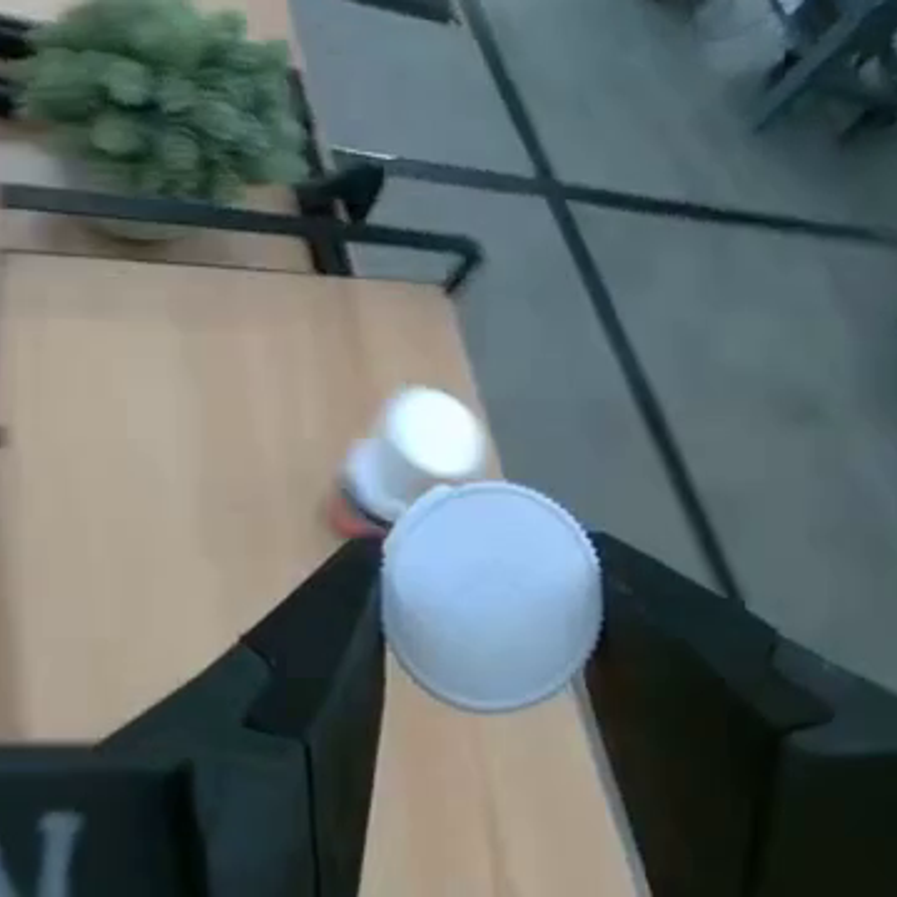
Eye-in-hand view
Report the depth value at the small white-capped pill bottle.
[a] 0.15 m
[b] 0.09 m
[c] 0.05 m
b
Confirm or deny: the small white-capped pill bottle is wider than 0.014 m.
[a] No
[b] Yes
b
